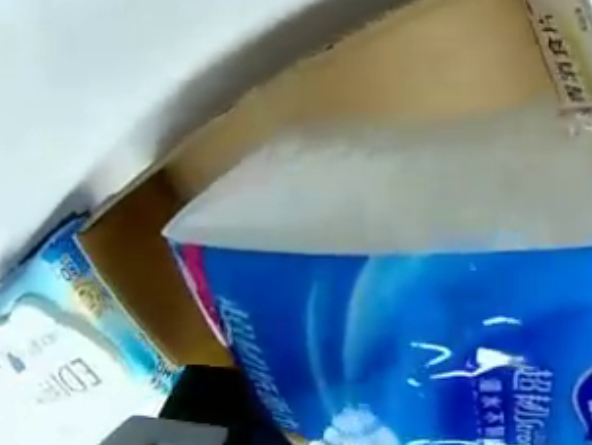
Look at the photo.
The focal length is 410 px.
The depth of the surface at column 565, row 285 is 4.0 centimetres.
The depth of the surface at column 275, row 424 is 8.1 centimetres.
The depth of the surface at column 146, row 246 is 17.2 centimetres.
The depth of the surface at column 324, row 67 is 19.7 centimetres.
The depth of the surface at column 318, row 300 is 5.6 centimetres.
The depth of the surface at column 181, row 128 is 21.3 centimetres.
